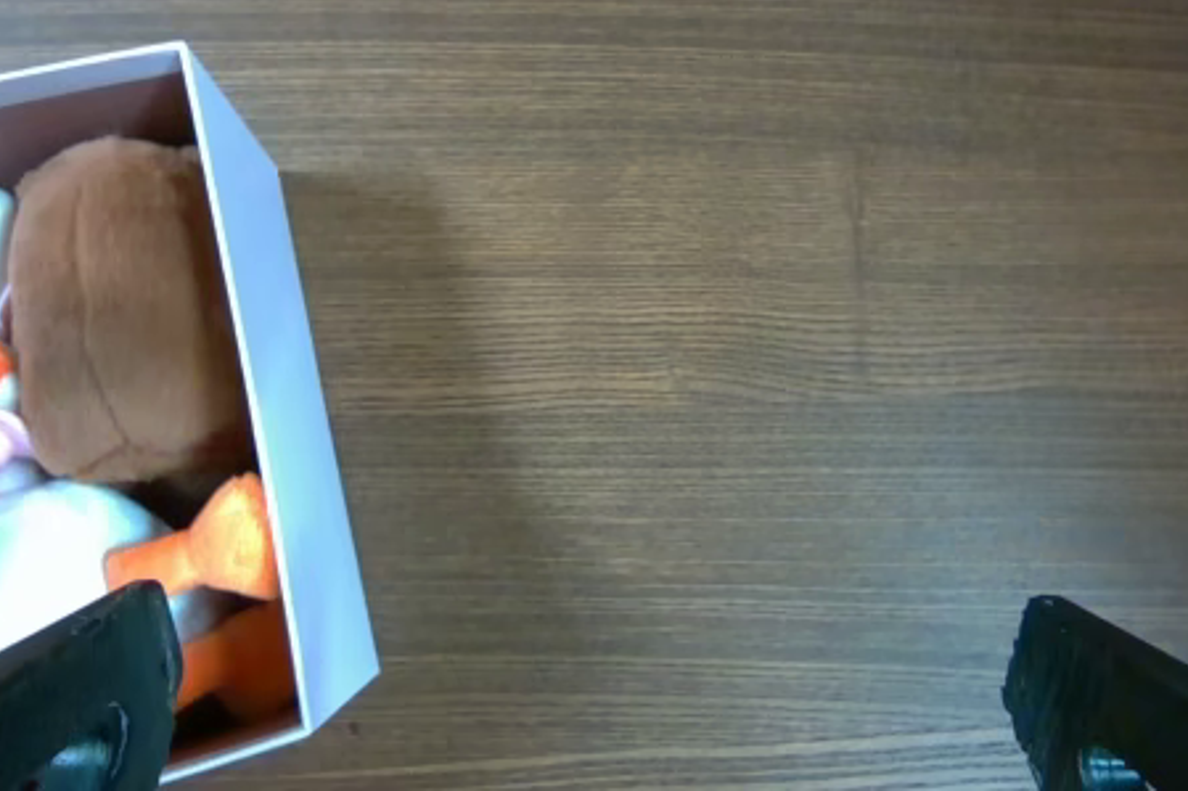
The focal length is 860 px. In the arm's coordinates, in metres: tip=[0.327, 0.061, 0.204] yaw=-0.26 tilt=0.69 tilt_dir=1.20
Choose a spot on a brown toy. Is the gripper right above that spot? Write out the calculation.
Brown toy: at (120, 300)
Going straight down, the gripper lands at: (551, 566)
Error right in the picture ≈ -0.121 m
Error up in the picture ≈ 0.071 m
Picture right, in the arm's axes = (cos(yaw), sin(yaw)) = (cos(-0.26), sin(-0.26)) = (0.966, -0.257)
Picture up, in the arm's axes = (-sin(yaw), cos(yaw)) = (0.257, 0.966)
Move = error right * picture right + error up * picture up = -0.121 * (0.966, -0.257) + 0.071 * (0.257, 0.966) = (-0.099, 0.100) m
Target = tip + move = (0.327, 0.061) + (-0.099, 0.100) = (0.228, 0.161) m
Distance to move = sqrt((-0.099)^2 + 0.100^2) = 0.141 m
Lined up (within 0.02 m)? 0.141 >= 0.02, so no
